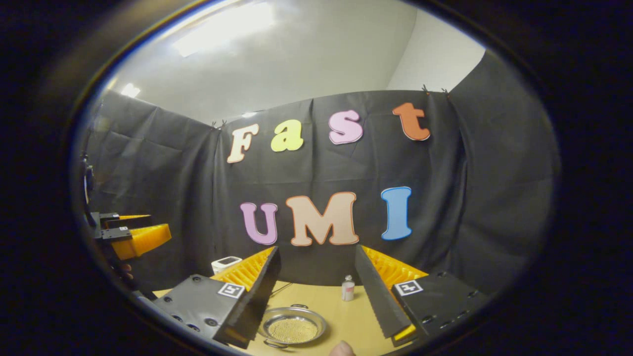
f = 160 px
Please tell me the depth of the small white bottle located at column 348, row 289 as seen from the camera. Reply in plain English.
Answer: The small white bottle located at column 348, row 289 sits 0.548 m from the camera.
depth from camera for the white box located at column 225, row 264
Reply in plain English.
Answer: The white box located at column 225, row 264 is at a depth of 0.695 m.
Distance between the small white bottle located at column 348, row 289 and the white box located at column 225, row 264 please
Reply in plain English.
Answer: The vector from the small white bottle located at column 348, row 289 to the white box located at column 225, row 264 has a length of 0.693 m.
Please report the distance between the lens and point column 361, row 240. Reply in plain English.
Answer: Point column 361, row 240 appears at a camera distance of 0.703 m.
